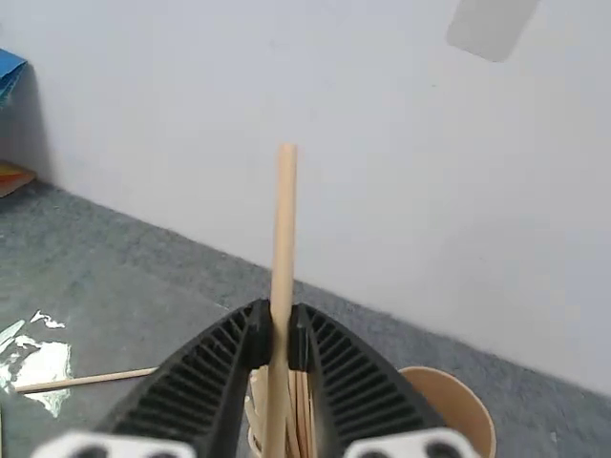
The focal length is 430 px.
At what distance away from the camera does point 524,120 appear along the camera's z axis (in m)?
0.380

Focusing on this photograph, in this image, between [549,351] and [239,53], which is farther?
[549,351]

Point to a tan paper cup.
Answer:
(449, 411)

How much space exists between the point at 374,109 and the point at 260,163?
147 millimetres

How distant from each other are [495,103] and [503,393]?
1.014 feet

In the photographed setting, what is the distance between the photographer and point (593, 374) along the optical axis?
20.01 inches

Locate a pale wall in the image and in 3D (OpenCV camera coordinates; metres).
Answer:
[382, 143], at (0.082, -0.080, 0.432)

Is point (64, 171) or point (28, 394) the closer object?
point (28, 394)

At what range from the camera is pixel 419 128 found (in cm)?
41.2

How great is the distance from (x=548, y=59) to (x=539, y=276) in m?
0.224

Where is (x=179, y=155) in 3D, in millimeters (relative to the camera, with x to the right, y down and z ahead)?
(-145, -84, 528)

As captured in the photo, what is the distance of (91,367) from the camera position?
0.439 metres

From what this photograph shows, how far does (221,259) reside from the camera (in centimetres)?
56.9

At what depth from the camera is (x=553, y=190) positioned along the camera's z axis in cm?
40.4

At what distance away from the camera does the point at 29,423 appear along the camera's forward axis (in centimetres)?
39.2

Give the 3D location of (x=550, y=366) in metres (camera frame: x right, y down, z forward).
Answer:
(0.302, 0.172, 0.525)

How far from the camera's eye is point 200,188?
54.8cm

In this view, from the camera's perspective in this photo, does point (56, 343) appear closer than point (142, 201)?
Yes

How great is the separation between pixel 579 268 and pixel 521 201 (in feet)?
0.322
